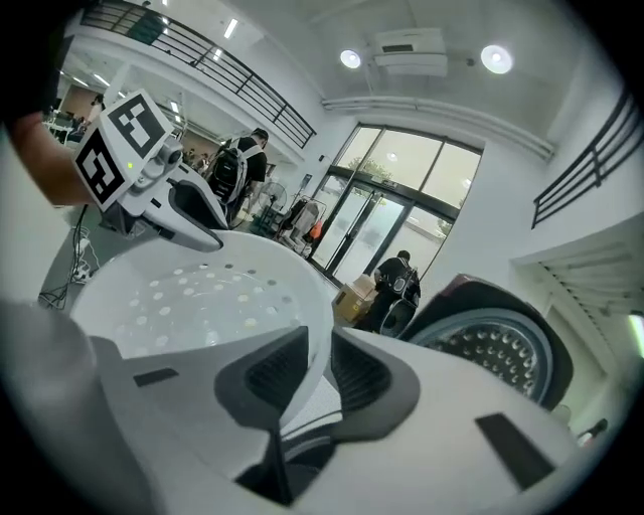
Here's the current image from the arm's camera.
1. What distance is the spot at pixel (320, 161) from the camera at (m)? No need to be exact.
4.00 m
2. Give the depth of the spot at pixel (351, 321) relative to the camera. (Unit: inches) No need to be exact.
93 in
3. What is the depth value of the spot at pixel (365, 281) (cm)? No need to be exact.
270 cm
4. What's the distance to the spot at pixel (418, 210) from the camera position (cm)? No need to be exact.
279 cm
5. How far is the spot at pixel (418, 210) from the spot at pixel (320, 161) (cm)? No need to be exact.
297 cm
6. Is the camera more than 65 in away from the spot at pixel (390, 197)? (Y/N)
Y
